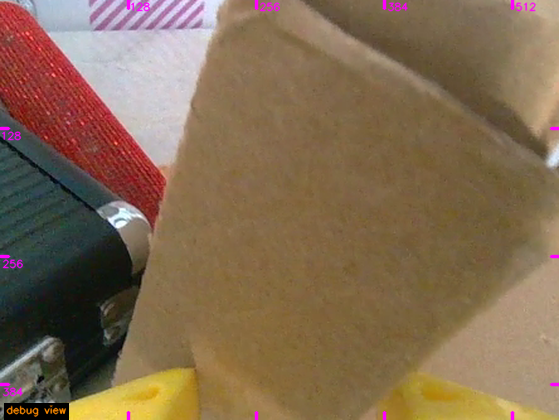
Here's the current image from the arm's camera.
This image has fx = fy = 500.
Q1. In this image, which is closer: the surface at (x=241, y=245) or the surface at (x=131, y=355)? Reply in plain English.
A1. Between the surface at (x=131, y=355) and the surface at (x=241, y=245), the nearer to the camera turns out to be the surface at (x=241, y=245).

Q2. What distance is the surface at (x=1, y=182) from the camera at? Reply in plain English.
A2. In this image, the depth of the surface at (x=1, y=182) is roughly 137 mm.

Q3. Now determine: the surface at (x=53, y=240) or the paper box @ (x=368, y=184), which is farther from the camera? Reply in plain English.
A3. Looking at the surface at (x=53, y=240) and the paper box @ (x=368, y=184), the one further back is the surface at (x=53, y=240).

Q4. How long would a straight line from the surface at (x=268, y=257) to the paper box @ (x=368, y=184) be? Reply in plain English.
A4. Between the surface at (x=268, y=257) and the paper box @ (x=368, y=184), the distance is 19 mm.

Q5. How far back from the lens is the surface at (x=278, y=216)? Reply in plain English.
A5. Looking through the camera, the surface at (x=278, y=216) is about 64 mm away.

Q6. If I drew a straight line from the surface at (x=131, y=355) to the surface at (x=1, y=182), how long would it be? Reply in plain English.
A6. distance from the surface at (x=131, y=355) to the surface at (x=1, y=182) is roughly 75 mm

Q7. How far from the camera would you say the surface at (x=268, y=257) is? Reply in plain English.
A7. The camera is separated from the surface at (x=268, y=257) by 69 mm.

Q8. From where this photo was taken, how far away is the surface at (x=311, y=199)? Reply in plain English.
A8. From the viewpoint of this photo, the surface at (x=311, y=199) is 61 mm away.

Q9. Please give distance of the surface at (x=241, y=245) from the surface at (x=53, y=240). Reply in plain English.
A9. A string stretched from the surface at (x=241, y=245) to the surface at (x=53, y=240) would measure 78 mm.

